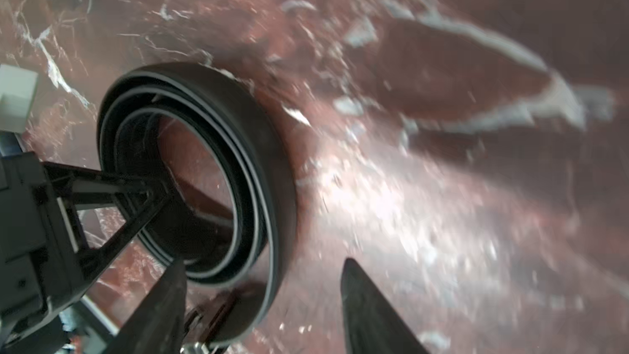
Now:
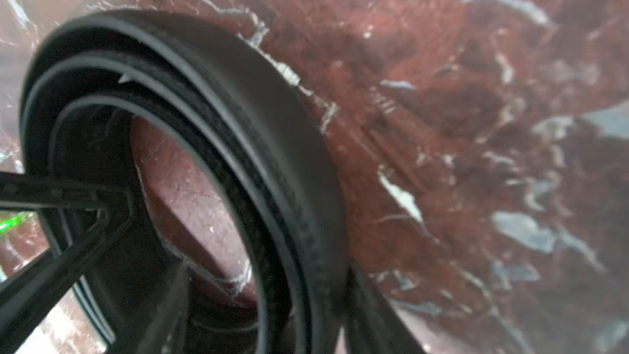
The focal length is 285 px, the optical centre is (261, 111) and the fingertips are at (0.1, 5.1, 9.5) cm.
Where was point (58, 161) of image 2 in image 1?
[122, 168]
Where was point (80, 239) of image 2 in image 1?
[139, 208]
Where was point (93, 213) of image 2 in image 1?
[144, 195]
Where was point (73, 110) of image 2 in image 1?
[123, 126]
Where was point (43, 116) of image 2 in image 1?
[109, 139]
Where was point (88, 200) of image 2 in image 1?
[140, 185]
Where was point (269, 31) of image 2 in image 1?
[212, 56]
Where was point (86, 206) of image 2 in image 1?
[140, 190]
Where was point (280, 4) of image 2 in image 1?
[214, 41]
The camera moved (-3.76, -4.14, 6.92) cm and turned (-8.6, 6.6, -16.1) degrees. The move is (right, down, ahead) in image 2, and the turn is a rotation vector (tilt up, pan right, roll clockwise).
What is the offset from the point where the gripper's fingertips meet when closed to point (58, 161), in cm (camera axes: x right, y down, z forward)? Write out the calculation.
Match in image 1: (122, 168)
Lens distortion: small
Without the rotation = (122, 168) rotated by (8.6, -6.6, 16.1) degrees = (75, 80)
Disparity in y = 80 - 161 = -81 px
Pixels from centre = 80 - 111 = -31 px
Depth = (focal length * move down - pixels from centre * move ahead) / disparity = (285 * (-4.14) - (-31) * 6.92) / (-81) = (-1179.9 - (-214.52)) / (-81) = -965.38 / (-81) = 11.9 cm
Right of the camera = (x - centre x) * depth / focal length = (58 - 261) * 11.9 / 285 = -8.5 cm
Down from the camera = (y - centre y) * depth / focal length = (161 - 111) * 11.9 / 285 = 2.1 cm
From the fingertips = (right, down, depth) - fingertips = (-8.5, 2.1, 11.9) - (0.1, 5.1, 9.5) = (-8.6, -3.0, 2.4) cm
Between the fingers? no
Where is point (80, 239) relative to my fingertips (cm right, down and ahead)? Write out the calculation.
Match in image 1: (139, 208)
Lens distortion: small
Without the rotation = (139, 208) rotated by (8.6, -6.6, 16.1) degrees = (85, 124)
Disparity in y = 124 - 239 = -115 px
Pixels from centre = 124 - 111 = 13 px
Depth = (focal length * move down - pixels from centre * move ahead) / disparity = (285 * (-4.14) - 13 * 6.92) / (-115) = (-1179.9 - 89.96) / (-115) = -1269.86 / (-115) = 11.0 cm
Right of the camera: about -7.0 cm
Down from the camera: about 4.6 cm
From the fingertips = (right, down, depth) - fingertips = (-7.0, 4.6, 11.0) - (0.1, 5.1, 9.5) = (-7.1, -0.5, 1.5) cm
Between the fingers? no
